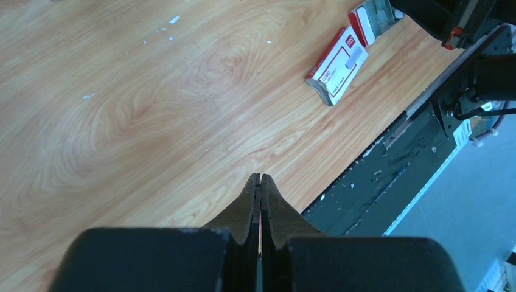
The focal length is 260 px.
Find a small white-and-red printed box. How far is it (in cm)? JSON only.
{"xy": [334, 72], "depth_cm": 25.1}
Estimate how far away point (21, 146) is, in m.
0.16
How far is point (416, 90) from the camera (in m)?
0.33
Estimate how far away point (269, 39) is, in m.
0.23
